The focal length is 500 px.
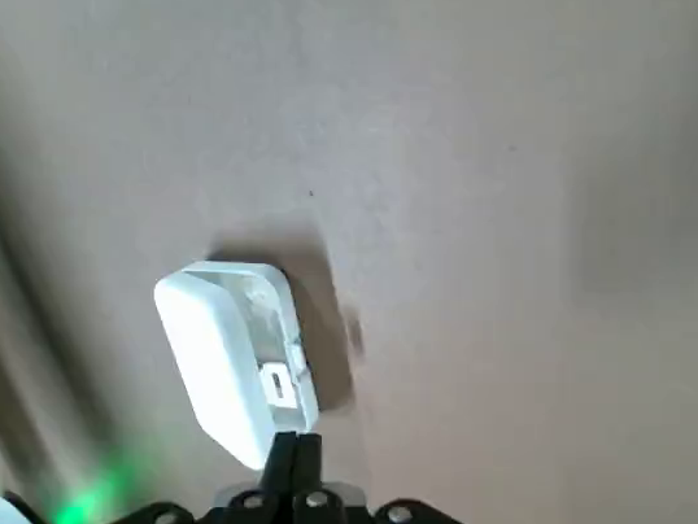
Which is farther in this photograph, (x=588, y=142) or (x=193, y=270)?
(x=193, y=270)

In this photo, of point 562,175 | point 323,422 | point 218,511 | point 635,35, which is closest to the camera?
point 218,511

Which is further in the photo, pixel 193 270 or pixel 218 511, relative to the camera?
pixel 193 270

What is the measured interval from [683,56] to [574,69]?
0.098ft

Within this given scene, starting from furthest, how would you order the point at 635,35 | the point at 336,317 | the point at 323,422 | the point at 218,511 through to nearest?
the point at 323,422, the point at 336,317, the point at 635,35, the point at 218,511

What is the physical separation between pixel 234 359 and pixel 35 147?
0.21 metres

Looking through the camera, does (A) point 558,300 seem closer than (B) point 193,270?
Yes

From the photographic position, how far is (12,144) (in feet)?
1.13

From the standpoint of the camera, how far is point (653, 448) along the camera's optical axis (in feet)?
0.70

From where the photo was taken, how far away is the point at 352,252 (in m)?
0.25

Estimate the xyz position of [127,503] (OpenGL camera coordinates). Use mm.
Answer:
(-236, -258, -513)

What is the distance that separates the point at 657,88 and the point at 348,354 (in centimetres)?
18.2

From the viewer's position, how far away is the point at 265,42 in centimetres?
22.2

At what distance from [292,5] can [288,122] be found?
4.8cm

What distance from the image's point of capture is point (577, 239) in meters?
0.19

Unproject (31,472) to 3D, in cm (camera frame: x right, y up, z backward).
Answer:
(-41.8, -27.8, -63.0)

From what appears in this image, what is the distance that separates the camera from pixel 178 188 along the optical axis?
285 millimetres

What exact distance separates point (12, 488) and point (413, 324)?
76.2 cm

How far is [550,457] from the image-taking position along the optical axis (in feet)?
0.78

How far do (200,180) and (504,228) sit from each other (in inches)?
6.40

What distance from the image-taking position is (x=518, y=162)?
7.59 inches

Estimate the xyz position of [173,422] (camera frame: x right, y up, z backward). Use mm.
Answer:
(-142, -130, -394)

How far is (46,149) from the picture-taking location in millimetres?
329
